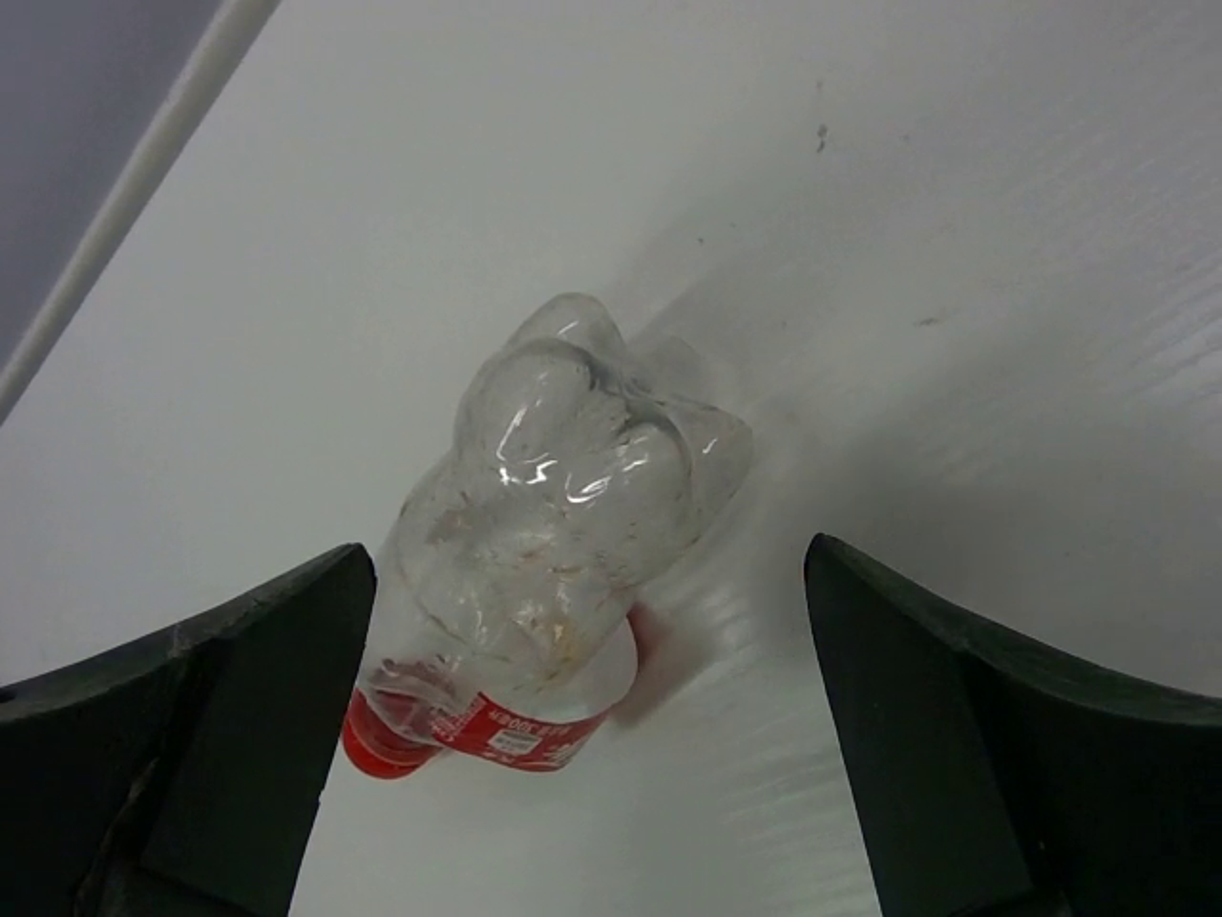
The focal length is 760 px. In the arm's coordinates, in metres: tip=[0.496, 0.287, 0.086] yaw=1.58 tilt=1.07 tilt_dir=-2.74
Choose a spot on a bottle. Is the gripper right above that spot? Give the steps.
Bottle: at (579, 478)
Where the gripper would land: (597, 560)
Offset right in the picture ≈ 0.002 m
Offset up in the picture ≈ 0.016 m
Picture right, in the arm's axes = (cos(yaw), sin(yaw)) = (cos(1.58), sin(1.58)) = (-0.009, 1.000)
Picture up, in the arm's axes = (-sin(yaw), cos(yaw)) = (-1.000, -0.009)
Move = offset right × picture right + offset up × picture up = 0.002 × (-0.009, 1.000) + 0.016 × (-1.000, -0.009) = (-0.016, 0.002) m
Goal = tip + move = (0.496, 0.287) + (-0.016, 0.002) = (0.480, 0.289) m
Distance to move = √((-0.016)² + 0.002²) = 0.016 m
Lined up (within 0.02 m)? 0.016 < 0.02, so yes
